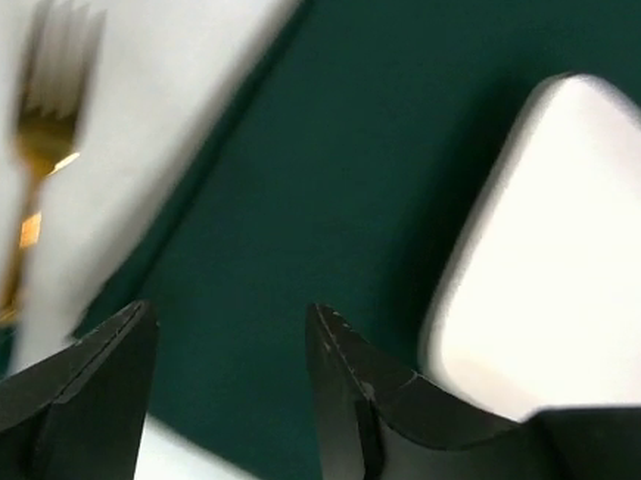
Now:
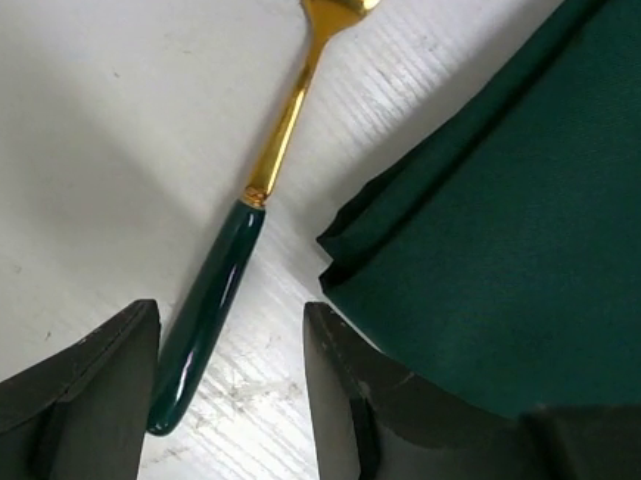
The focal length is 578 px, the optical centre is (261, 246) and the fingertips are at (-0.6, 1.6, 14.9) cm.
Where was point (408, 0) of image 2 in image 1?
[100, 144]
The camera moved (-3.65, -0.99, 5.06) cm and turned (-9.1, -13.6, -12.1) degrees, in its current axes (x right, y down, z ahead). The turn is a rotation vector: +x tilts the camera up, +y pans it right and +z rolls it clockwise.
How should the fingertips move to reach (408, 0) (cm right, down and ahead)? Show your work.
In image 1: (100, 144)
Lens distortion: small
Without the rotation = (100, 144) rotated by (9.1, 13.6, 12.1) degrees = (271, 33)
Shift in x = 271 - 408 = -137 px
Pixels from centre = 271 - 261 = 10 px
Depth = (focal length * move right - pixels from centre * move ahead) / shift = (578 * (-3.65) - 10 * 5.06) / (-137) = (-2109.7 - 50.6) / (-137) = -2160.3 / (-137) = 15.8 cm
Right of the camera = (x - centre x) * depth / focal length = (408 - 261) * 15.8 / 578 = 4.0 cm
Down from the camera = (y - centre y) * depth / focal length = (0 - 246) * 15.8 / 578 = -6.7 cm
Offset = (right, down, depth) - fingertips = (4.0, -6.7, 15.8) - (-0.6, 1.6, 14.9) = (4.6, -8.3, 0.9) cm
If I closed now, would that point be between the fingertips? no
